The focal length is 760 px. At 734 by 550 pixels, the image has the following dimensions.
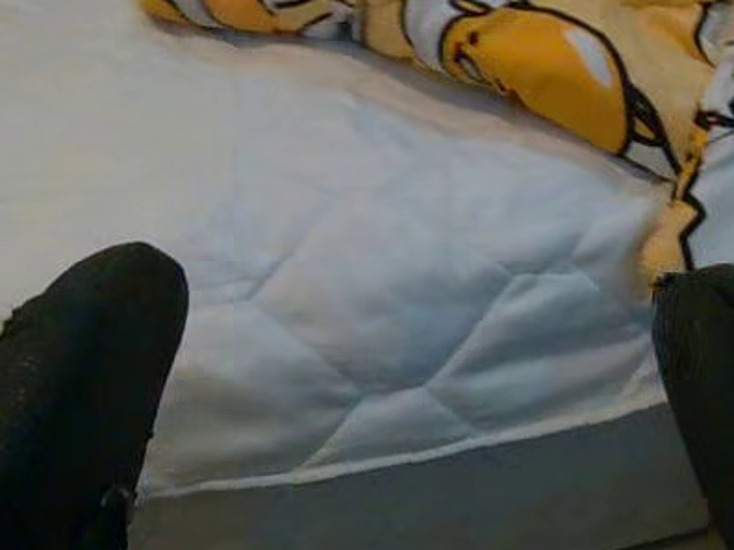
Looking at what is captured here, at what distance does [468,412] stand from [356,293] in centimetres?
9.4

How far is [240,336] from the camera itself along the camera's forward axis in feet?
1.36

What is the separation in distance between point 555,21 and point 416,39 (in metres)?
0.09

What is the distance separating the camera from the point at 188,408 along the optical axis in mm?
406

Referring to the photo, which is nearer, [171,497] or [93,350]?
[93,350]

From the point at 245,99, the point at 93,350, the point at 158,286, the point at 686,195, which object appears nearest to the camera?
the point at 93,350

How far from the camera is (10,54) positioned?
626 mm

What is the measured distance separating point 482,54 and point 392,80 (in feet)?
0.30

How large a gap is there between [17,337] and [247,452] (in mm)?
356

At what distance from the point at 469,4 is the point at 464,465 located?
0.962 ft

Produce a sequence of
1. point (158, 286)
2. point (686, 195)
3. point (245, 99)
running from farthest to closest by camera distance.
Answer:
point (245, 99), point (686, 195), point (158, 286)

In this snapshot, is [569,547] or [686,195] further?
[569,547]

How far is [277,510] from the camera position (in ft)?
1.49

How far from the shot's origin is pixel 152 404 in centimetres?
9.2

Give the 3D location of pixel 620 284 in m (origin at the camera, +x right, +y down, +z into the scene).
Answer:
(0.144, 0.005, 0.439)

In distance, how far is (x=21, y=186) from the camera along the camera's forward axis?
0.48m

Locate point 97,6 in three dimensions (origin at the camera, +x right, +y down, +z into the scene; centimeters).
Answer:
(-25.1, -25.0, 69.4)

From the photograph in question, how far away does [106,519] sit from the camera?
76mm

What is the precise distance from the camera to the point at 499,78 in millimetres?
482

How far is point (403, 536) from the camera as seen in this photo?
0.50 m

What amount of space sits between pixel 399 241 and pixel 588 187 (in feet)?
0.40

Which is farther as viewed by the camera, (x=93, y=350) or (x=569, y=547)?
(x=569, y=547)

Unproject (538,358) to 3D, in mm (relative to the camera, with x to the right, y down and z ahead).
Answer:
(98, 48, 442)
